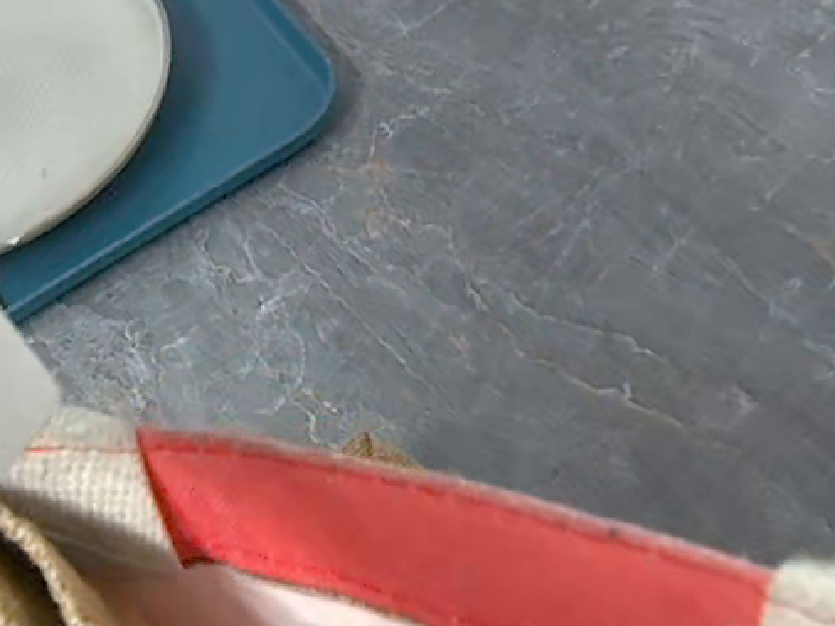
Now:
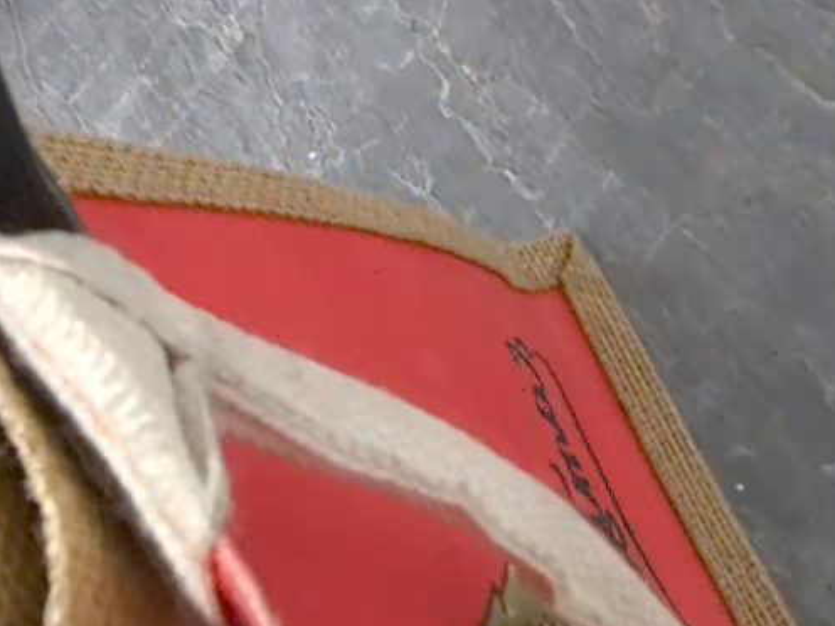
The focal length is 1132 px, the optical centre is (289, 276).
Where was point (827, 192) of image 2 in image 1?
[612, 456]
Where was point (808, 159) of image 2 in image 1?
[593, 434]
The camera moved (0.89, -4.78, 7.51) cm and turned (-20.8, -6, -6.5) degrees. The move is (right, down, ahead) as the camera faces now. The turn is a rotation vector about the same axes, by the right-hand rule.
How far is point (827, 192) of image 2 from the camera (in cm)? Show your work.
Same point in image 1: (612, 456)
Lens distortion: small, but non-square pixels can throw off triangulation
Estimated depth ~ 31.3 cm
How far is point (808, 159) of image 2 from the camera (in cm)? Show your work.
Same point in image 1: (593, 434)
Lens distortion: small, but non-square pixels can throw off triangulation
Estimated depth ~ 31.6 cm
